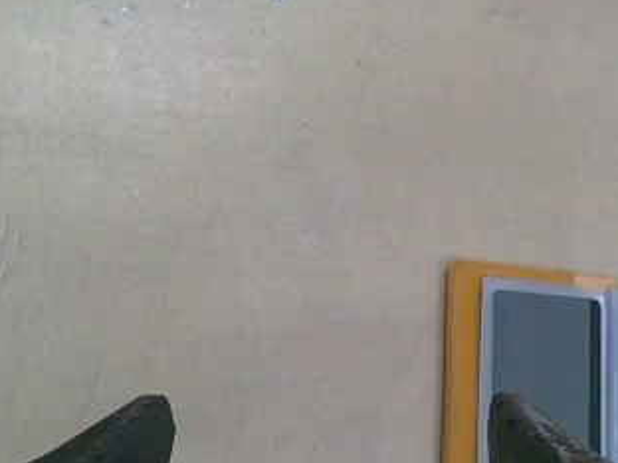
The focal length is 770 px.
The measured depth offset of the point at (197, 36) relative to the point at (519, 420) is 0.133 meters.
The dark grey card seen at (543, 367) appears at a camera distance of 0.279 meters.
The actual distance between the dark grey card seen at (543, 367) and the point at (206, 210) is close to 0.136 meters.
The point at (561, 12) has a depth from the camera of 0.321 meters.
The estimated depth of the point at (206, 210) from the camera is 0.246 meters.
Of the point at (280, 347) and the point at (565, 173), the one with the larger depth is the point at (565, 173).
